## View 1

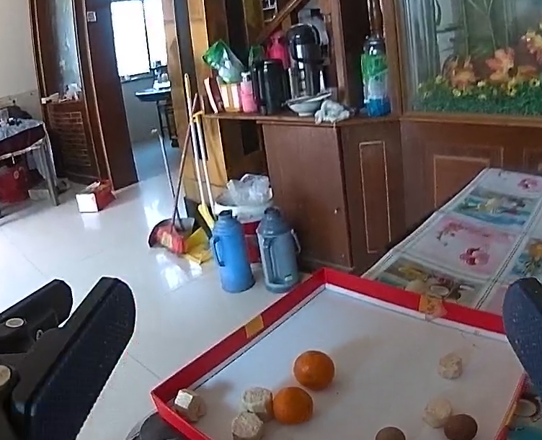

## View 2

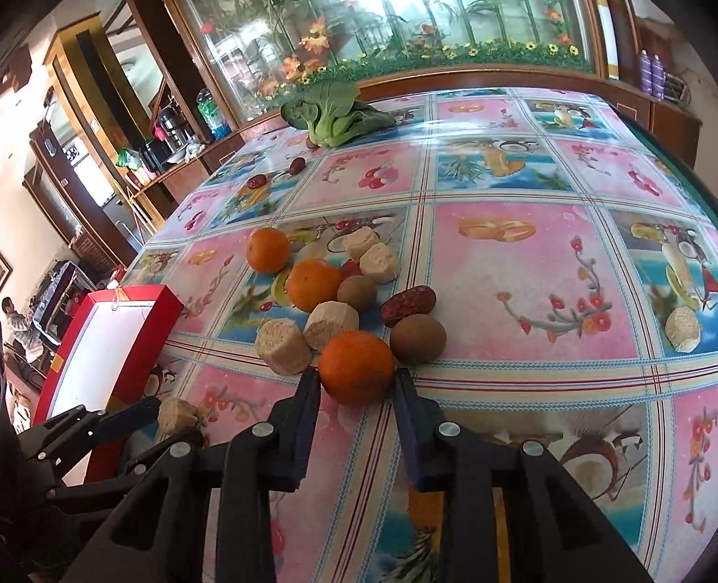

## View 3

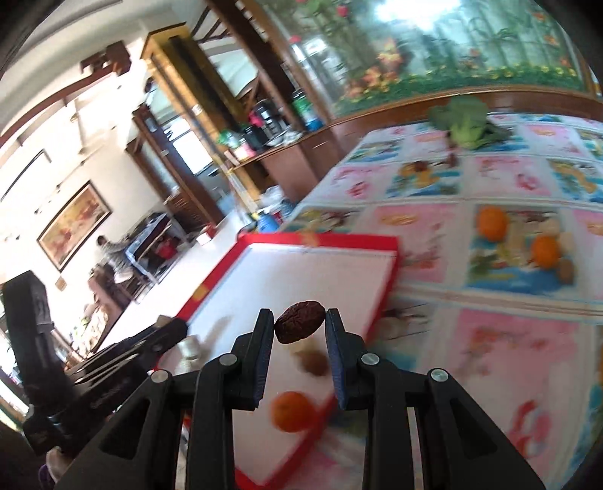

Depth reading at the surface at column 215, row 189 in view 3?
approximately 4.51 meters
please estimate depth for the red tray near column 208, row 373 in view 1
approximately 0.41 meters
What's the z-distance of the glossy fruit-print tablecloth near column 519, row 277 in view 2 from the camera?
approximately 0.14 meters
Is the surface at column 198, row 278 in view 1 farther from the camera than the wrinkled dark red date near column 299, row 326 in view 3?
yes
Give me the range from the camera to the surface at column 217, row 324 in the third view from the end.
approximately 1.80 meters
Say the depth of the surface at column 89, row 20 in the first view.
approximately 3.28 meters
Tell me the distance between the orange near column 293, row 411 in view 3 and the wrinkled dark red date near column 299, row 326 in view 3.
approximately 0.07 meters
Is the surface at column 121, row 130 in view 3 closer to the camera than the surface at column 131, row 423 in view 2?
no
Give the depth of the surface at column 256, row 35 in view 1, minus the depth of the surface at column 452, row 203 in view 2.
2.07 meters
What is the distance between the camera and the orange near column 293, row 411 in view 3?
approximately 0.13 meters
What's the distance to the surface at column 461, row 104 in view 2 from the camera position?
approximately 0.35 meters
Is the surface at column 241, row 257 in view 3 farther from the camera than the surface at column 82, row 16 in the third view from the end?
no
